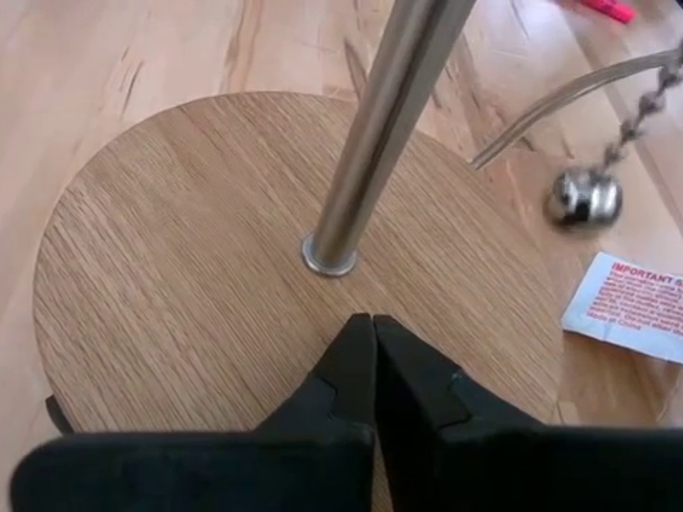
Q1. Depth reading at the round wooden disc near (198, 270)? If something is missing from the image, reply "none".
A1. ~113 mm

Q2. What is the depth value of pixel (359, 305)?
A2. ~118 mm

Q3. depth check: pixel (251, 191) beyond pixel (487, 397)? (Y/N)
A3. Y

